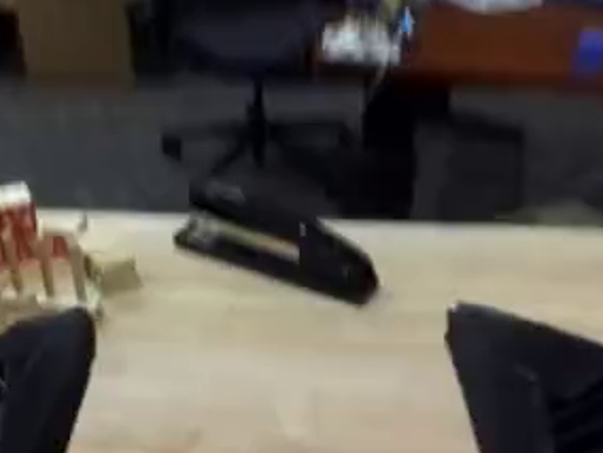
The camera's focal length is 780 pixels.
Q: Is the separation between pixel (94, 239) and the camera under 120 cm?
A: yes
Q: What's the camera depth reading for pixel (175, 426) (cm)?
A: 50 cm
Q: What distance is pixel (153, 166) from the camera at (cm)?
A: 264 cm
